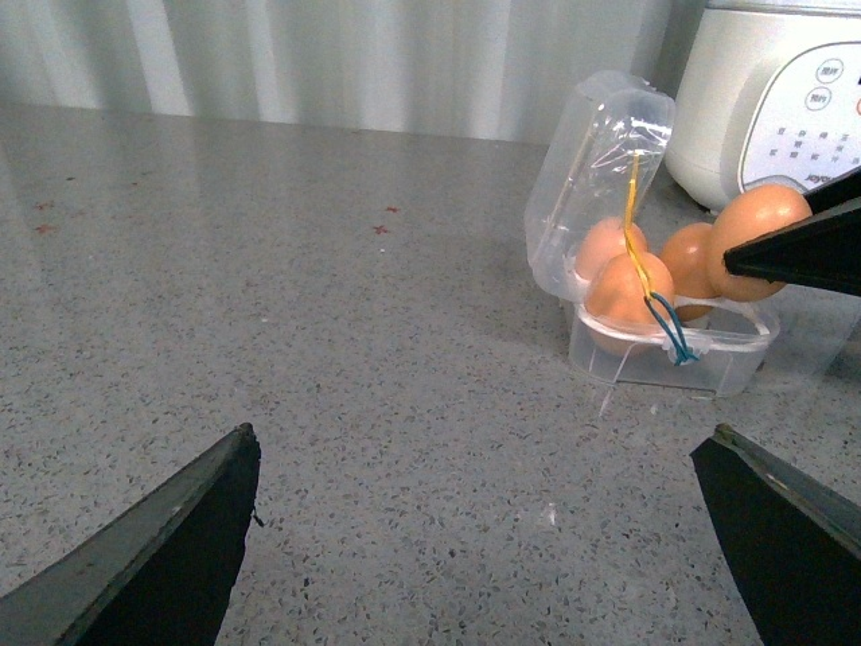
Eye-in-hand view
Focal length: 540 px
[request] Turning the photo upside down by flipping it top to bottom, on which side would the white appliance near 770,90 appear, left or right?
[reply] right
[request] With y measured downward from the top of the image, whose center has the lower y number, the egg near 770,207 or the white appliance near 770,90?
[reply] the white appliance
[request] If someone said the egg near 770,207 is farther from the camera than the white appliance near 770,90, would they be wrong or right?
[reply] wrong
